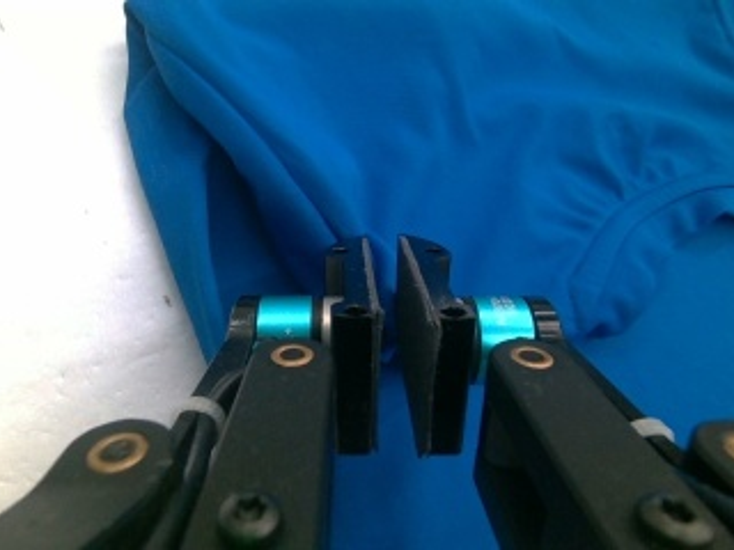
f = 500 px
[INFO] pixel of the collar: <700, 200>
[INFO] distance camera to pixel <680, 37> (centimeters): 25.5
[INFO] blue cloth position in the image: <494, 113>
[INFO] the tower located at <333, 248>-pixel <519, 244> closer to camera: No tower in this image
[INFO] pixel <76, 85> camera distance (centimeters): 12.7
